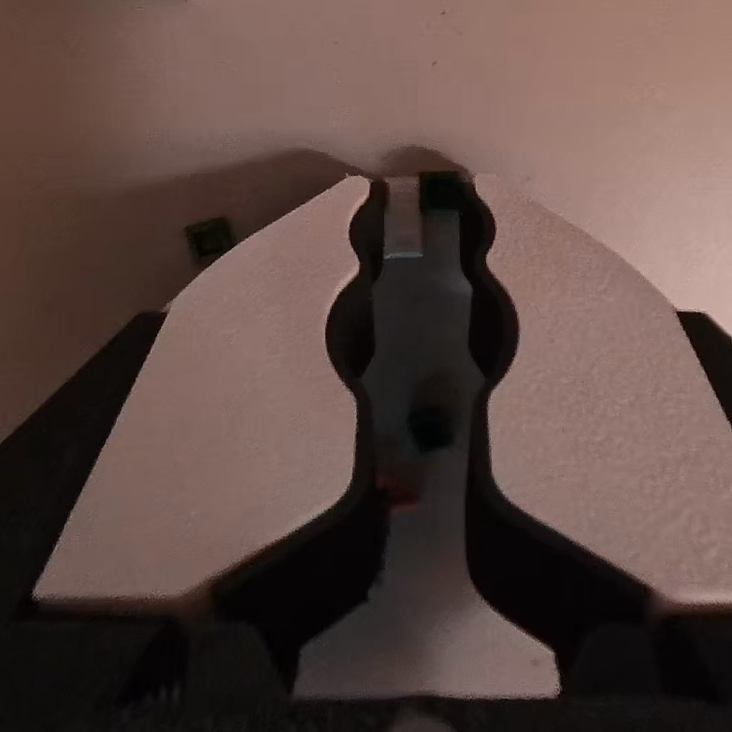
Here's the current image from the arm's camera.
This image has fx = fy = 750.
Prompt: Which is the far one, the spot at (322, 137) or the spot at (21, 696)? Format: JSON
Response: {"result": "spot at (322, 137)"}

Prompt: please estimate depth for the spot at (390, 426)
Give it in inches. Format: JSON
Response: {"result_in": 6.3}

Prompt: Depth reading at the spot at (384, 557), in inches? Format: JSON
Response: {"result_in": 6.5}

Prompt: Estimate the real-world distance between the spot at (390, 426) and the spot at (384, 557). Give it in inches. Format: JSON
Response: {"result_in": 1.1}

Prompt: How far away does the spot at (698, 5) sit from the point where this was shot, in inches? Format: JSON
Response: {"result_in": 5.1}

